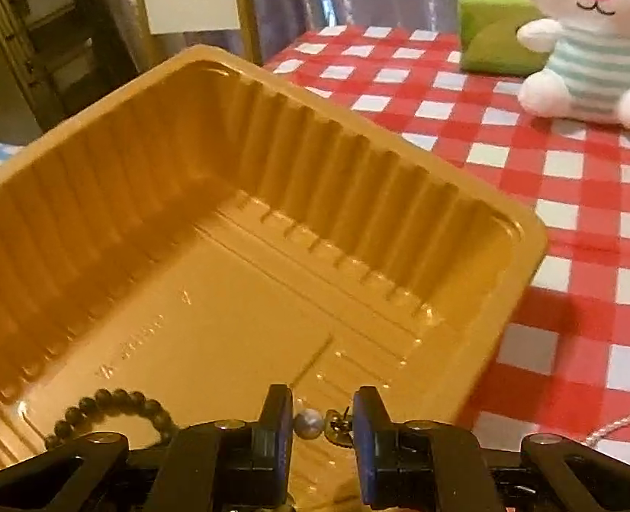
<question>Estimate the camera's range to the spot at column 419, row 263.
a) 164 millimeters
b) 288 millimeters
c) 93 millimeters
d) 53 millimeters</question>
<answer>b)</answer>
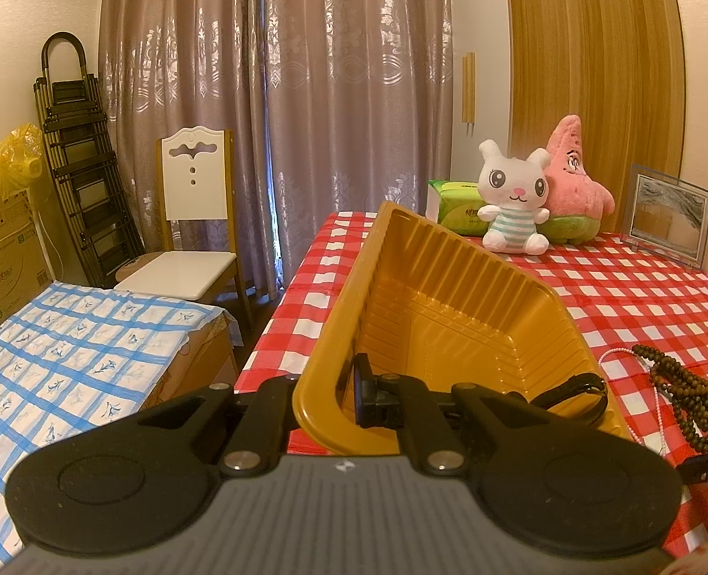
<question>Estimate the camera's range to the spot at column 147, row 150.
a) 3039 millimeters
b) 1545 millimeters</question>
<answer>b)</answer>
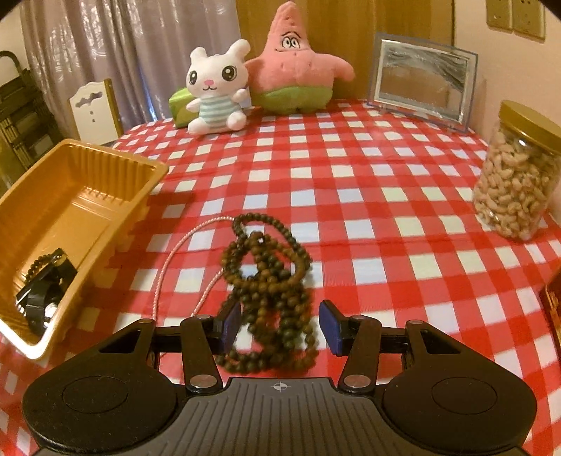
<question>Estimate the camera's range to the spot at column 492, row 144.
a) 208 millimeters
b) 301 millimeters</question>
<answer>a)</answer>
